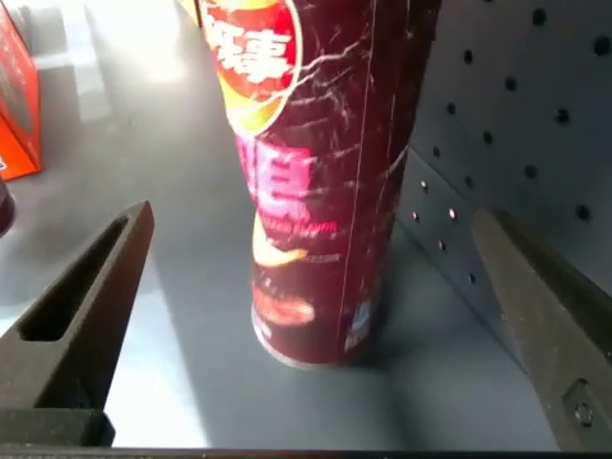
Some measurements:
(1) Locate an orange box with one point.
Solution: (x=1, y=88)
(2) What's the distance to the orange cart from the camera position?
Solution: not found
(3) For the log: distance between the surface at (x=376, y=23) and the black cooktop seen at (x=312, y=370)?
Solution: black cooktop not visible
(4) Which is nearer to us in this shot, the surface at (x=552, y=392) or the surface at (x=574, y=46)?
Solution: the surface at (x=552, y=392)
